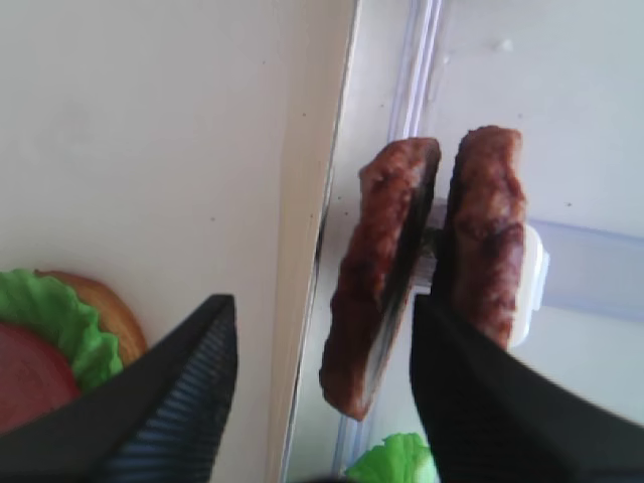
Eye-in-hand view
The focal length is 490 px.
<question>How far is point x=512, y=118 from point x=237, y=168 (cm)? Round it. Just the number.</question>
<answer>12</answer>
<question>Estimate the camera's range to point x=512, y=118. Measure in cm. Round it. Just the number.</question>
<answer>19</answer>
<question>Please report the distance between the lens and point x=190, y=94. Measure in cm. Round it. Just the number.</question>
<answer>21</answer>
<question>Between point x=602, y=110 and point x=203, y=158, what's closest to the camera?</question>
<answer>point x=602, y=110</answer>
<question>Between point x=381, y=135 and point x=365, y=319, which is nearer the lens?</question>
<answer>point x=365, y=319</answer>
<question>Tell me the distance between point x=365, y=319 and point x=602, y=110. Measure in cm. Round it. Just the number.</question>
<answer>13</answer>
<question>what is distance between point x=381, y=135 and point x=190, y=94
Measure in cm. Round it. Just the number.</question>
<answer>9</answer>
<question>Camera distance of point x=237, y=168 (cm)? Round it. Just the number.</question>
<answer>22</answer>
